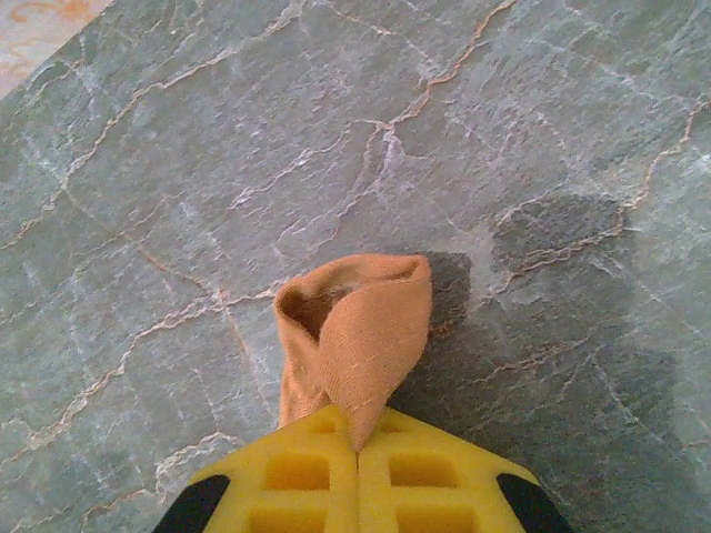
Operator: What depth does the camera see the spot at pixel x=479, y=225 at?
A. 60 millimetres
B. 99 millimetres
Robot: B
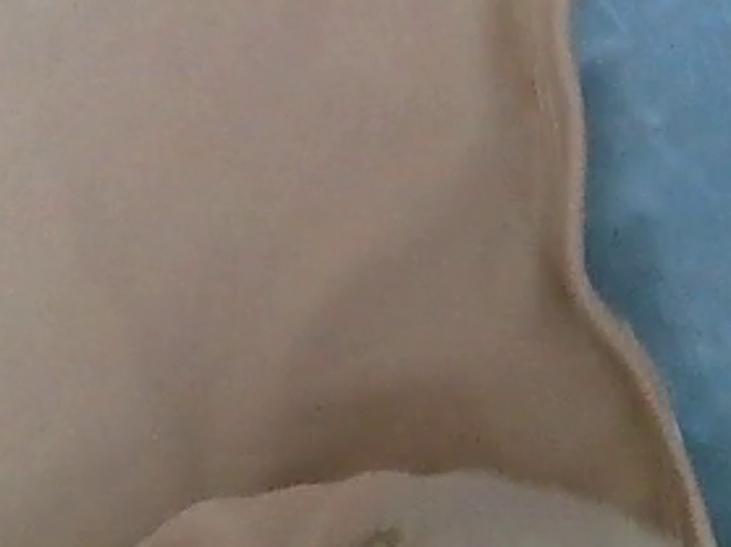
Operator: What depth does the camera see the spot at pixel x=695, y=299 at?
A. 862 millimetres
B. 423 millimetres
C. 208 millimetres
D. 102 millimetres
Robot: C
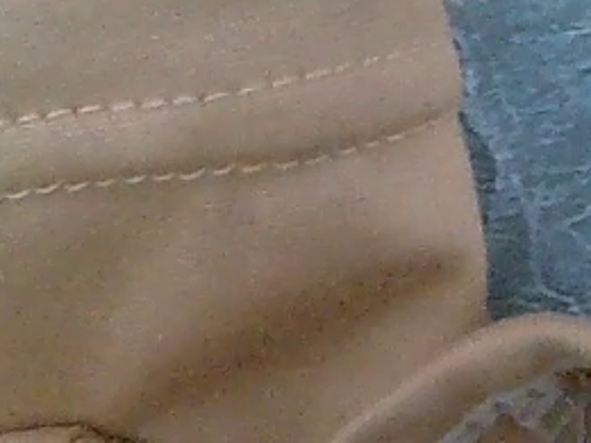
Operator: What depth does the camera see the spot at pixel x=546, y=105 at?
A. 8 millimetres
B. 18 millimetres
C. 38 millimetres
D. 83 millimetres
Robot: D
